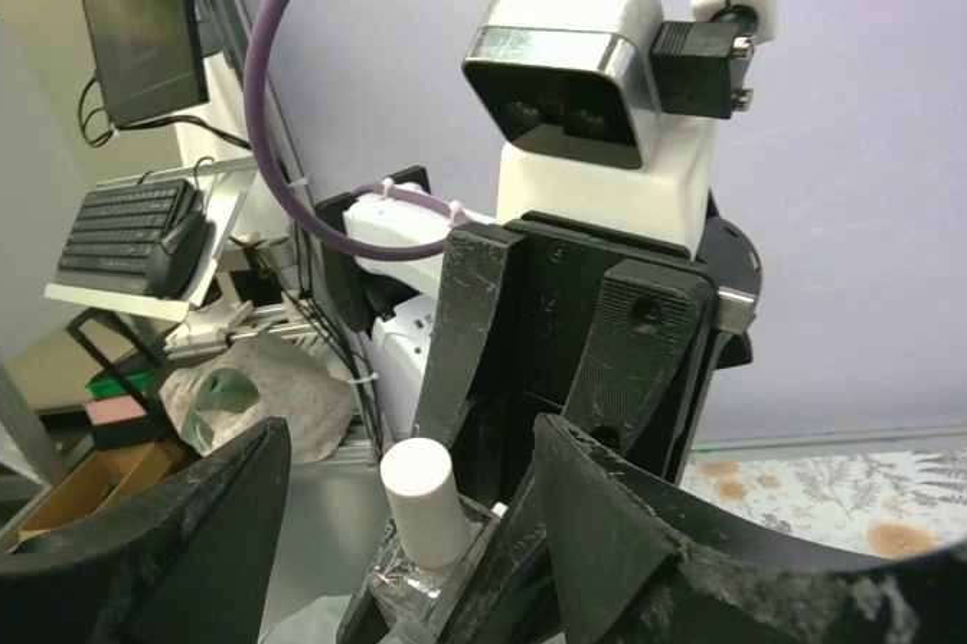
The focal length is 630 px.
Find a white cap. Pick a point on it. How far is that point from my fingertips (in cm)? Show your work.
Where the fingertips would meet: at (410, 429), depth: about 14.9 cm
White cap: at (418, 476), depth: about 13.2 cm
Forward = object depth - fingertip depth = 13.2 - 14.9 = -1.7 cm
Right of the fingertips: about 0.2 cm
Down from the fingertips: about 0.8 cm
Straight-line distance = sqrt(forward^2 + right^2 + down^2) = sqrt((-1.7)^2 + 0.2^2 + 0.8^2) = 1.9 cm
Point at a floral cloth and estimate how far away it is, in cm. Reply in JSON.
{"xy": [889, 504], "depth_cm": 56.7}
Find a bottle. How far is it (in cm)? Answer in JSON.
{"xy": [427, 561], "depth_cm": 14.6}
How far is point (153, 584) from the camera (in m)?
0.072
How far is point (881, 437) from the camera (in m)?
0.665
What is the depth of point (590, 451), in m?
0.112
